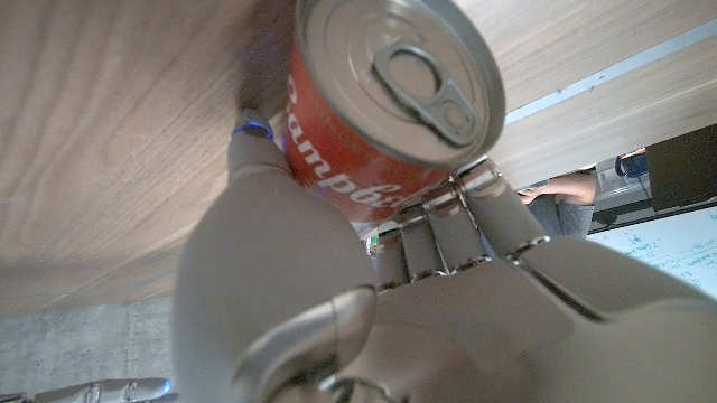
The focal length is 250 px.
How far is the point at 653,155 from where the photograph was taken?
0.58 m

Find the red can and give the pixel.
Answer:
(364,124)

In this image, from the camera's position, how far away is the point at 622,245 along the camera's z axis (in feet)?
4.82

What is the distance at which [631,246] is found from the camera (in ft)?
4.75
